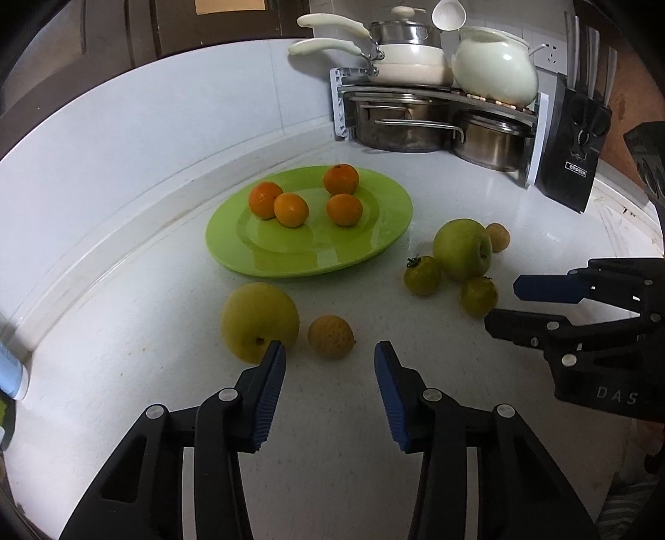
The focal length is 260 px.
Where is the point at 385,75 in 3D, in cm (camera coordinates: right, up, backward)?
(9.9, 37.3, -34.1)

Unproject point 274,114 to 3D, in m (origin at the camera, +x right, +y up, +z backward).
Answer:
(-0.100, 0.301, -0.378)

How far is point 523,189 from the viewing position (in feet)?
1.018

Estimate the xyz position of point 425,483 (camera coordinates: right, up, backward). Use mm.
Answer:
(23, -48, -44)

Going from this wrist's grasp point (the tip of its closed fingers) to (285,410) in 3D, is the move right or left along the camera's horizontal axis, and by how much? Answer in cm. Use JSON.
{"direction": "left", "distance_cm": 2.6}

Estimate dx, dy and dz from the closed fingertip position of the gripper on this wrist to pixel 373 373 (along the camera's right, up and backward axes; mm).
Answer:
(27, -20, -17)

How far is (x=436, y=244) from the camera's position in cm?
18.1

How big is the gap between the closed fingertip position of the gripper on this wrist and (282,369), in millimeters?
30

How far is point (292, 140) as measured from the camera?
0.422 metres

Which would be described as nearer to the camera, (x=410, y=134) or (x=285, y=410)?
(x=285, y=410)

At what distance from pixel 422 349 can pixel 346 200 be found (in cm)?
15.3

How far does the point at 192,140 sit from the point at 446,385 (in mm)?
420

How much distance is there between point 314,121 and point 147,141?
0.331m

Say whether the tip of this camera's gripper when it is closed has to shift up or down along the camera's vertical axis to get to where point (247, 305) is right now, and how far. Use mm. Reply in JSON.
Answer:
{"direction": "up", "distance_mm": 22}

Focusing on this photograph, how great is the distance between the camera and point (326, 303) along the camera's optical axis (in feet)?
0.626

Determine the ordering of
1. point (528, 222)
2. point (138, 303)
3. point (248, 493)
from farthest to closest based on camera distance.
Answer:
1. point (528, 222)
2. point (138, 303)
3. point (248, 493)

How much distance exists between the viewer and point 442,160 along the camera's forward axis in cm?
39.3

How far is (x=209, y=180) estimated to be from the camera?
34.0 cm

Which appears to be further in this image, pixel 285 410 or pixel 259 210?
pixel 259 210

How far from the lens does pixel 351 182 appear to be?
277 millimetres

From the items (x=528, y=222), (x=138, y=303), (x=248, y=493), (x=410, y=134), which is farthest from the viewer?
(x=410, y=134)

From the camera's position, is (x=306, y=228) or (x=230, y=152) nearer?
(x=306, y=228)

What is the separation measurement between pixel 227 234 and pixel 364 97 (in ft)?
1.126

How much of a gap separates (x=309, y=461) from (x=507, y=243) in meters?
0.240

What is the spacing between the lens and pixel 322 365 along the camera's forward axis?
0.155 m

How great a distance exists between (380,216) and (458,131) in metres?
0.297

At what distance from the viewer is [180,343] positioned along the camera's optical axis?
174 mm
